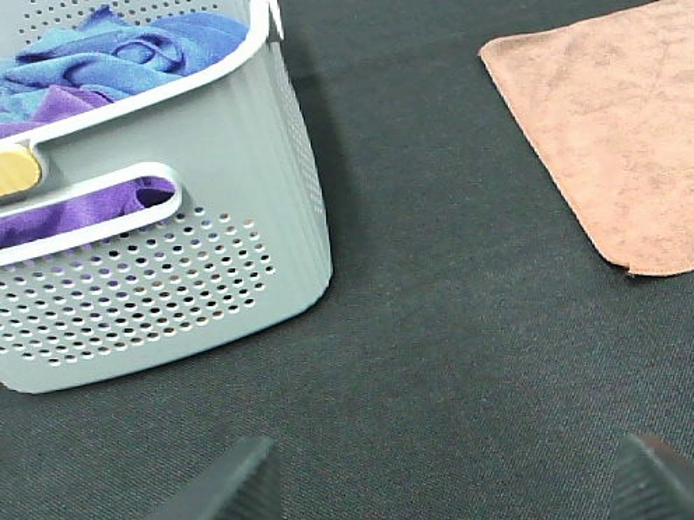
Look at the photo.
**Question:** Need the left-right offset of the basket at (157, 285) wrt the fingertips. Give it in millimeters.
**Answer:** Left 160 millimeters.

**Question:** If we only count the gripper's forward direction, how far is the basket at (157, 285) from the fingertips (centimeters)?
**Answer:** 27.5 centimeters.

